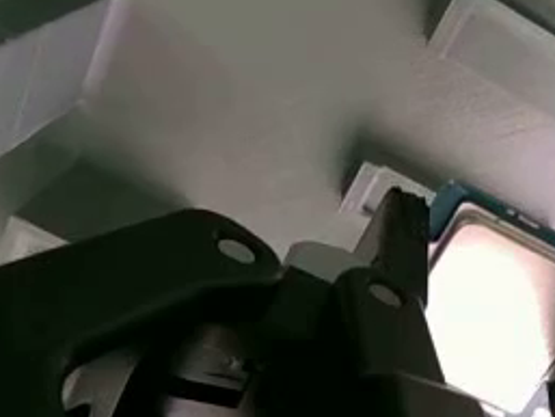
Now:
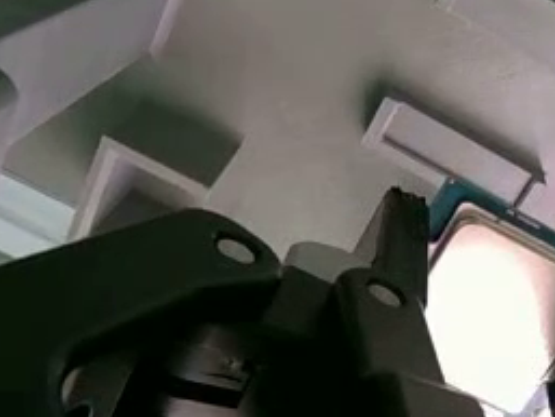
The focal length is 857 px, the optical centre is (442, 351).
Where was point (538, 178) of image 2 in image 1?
hidden
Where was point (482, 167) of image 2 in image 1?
hidden
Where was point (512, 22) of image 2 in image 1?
[521, 70]
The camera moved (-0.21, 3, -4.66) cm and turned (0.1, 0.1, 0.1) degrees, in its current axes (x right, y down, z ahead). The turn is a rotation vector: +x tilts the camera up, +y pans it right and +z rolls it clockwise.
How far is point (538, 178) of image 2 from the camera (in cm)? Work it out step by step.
Same point in image 1: hidden, so can't triangulate
Estimated depth: about 27.4 cm
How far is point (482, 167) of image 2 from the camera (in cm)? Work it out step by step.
Same point in image 1: hidden, so can't triangulate
Estimated depth: about 27.1 cm
